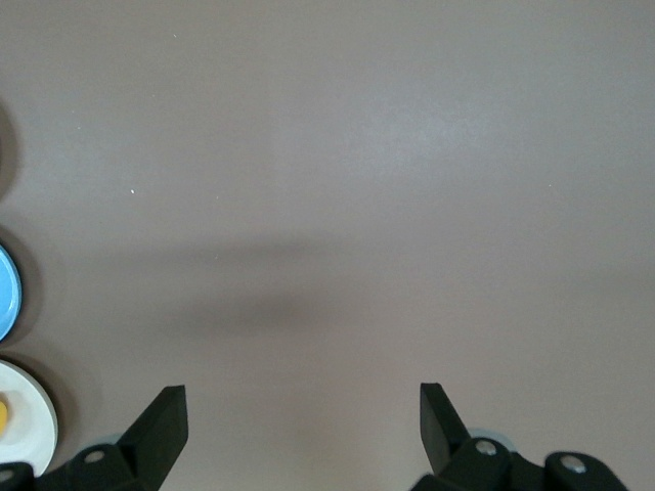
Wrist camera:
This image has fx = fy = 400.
**dist pixel column 635, row 273 to pixel column 328, row 220, in cm?**
42.2 centimeters.

**dist pixel column 73, row 112 to pixel column 511, row 87, in cm?**
57.5 centimeters.

**dist pixel column 627, row 146 to pixel column 398, row 107, in cm?**
29.9 centimeters.

**Quick one: depth of pixel column 328, row 220, in cm?**
53.6 centimeters.

**How far away from the viewer does pixel column 398, row 107 sit, in cm?**
50.8 centimeters.

**In this picture, how far from the camera is pixel column 73, row 112, in cm?**
52.5 centimeters.

